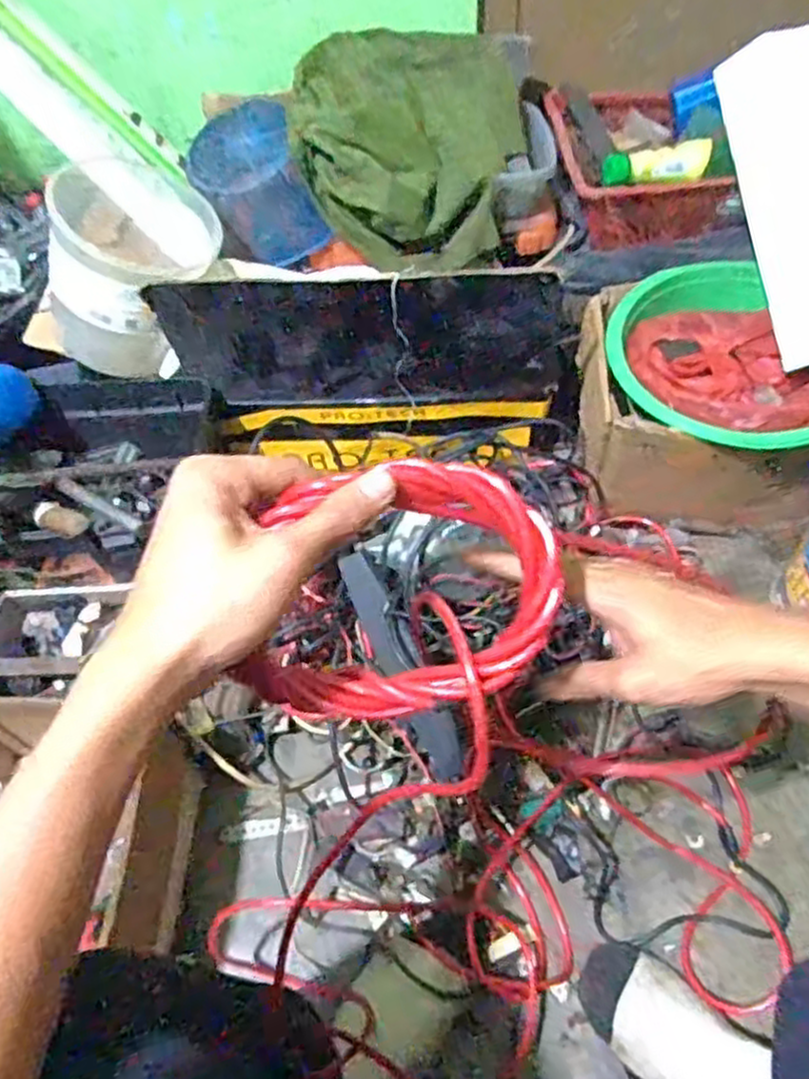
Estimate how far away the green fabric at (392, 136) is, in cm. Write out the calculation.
Opposite edges: (408, 32), (408, 273)
Real span ≈ 28.5 cm
Apparent span = 273 - 32 = 241 px
Focal length ≈ 740 px
Distance from the camera = focal length × real span / apparent span = 740 × 28.5 / 241 = 87.5 cm
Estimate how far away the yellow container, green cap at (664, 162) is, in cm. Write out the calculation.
Opposite edges: (601, 174), (711, 158)
Real span ≈ 12.2 cm
Apparent span = √((711 - 601)² + (174 - 158)²) = 111 px
Distance from the camera = focal length × real span / apparent span = 740 × 12.2 / 111 = 81.3 cm
